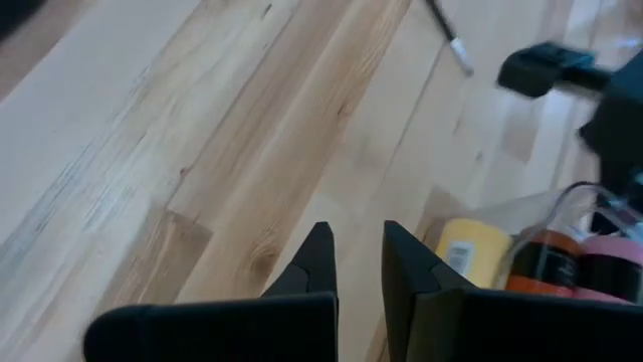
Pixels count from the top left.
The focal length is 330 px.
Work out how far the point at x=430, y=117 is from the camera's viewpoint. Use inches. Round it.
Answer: Approx. 11 in
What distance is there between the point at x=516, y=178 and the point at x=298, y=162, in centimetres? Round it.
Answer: Approx. 21 cm
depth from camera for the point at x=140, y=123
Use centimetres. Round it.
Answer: Approx. 20 cm
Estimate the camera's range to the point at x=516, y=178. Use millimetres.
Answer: Approx. 304 mm
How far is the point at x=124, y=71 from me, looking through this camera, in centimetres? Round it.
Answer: Approx. 20 cm
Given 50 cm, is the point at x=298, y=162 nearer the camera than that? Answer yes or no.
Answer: Yes
